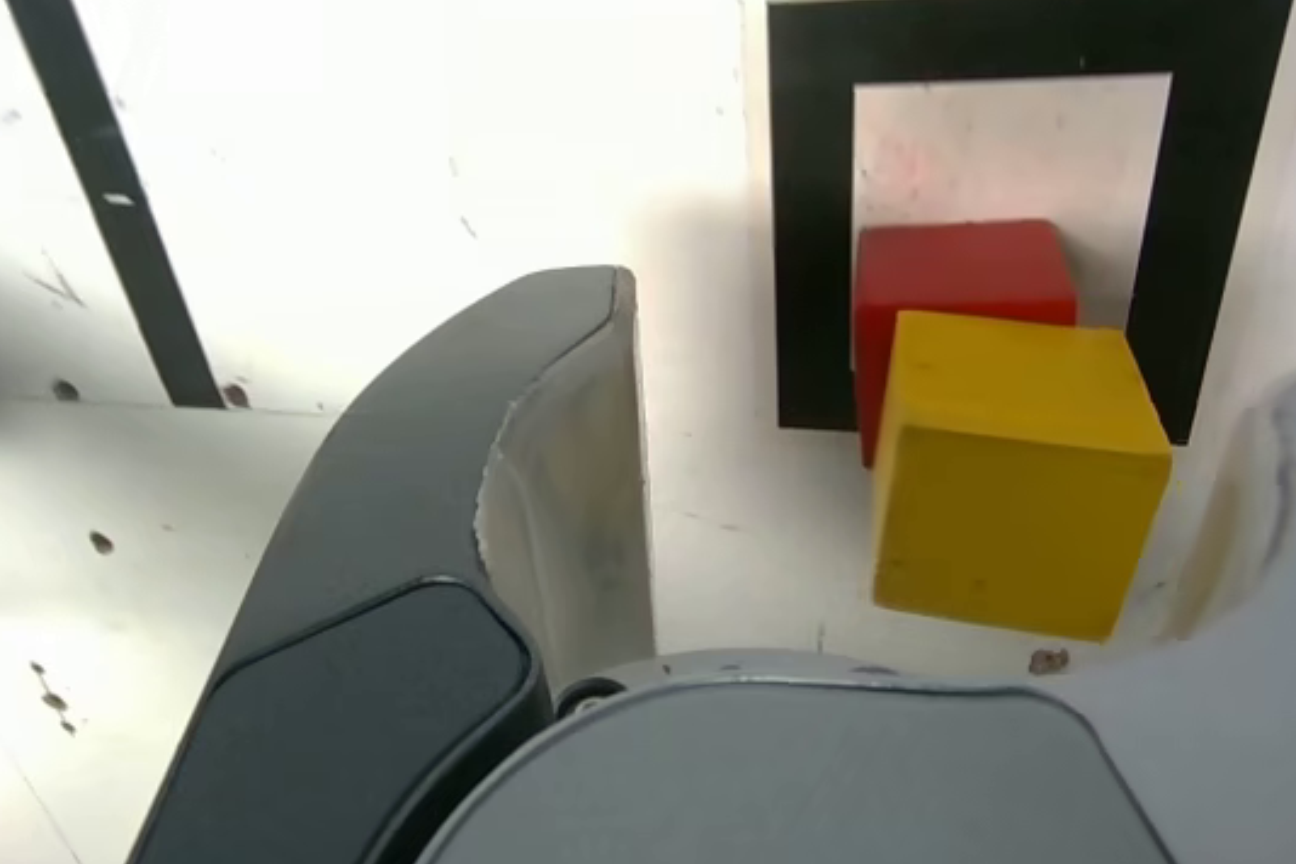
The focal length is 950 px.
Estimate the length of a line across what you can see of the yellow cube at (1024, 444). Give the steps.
True size ≈ 5.9 cm
Opposite edges: (993, 627), (1048, 309)
Size in pixels = √((1048 − 993)² + (627 − 309)²) = 323 px
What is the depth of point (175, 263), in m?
0.267
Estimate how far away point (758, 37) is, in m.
0.200
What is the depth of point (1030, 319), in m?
0.177
